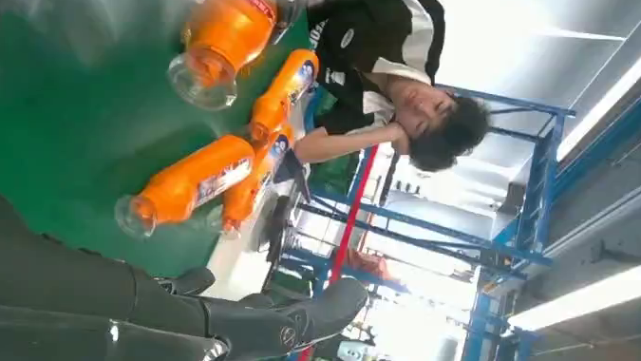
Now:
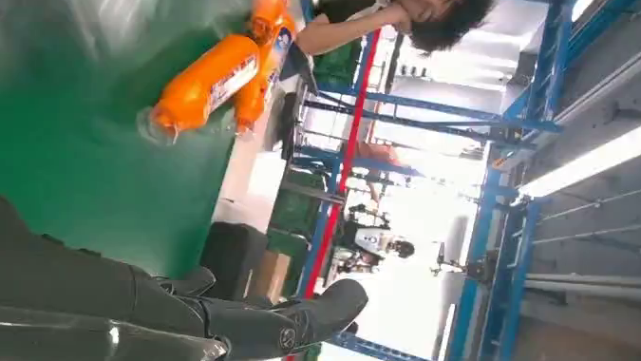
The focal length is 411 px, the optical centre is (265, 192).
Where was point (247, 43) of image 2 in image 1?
[242, 145]
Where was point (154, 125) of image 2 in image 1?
[132, 215]
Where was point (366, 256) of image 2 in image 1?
out of view
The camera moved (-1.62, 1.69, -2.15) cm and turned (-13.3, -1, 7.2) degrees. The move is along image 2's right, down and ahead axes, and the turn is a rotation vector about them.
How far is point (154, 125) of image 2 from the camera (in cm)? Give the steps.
Same point in image 1: (132, 215)
Lens distortion: small
Corrected for the turn = (132, 215) rotated by (13.3, 1, -7.2) degrees = (137, 135)
Shift in x = 137 - 154 = -17 px
Pixels from centre = 137 - 265 = -128 px
Depth = (focal length · move right - pixels from centre · move ahead) / shift = (411 · (-1.62) - (-128) · (-2.15)) / (-17) = (-665.82 - 275.2) / (-17) = -941.02 / (-17) = 55.4 cm
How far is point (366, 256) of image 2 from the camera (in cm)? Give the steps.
Same point in image 1: out of view, so can't triangulate
Depth by eye ≈ 331.2 cm
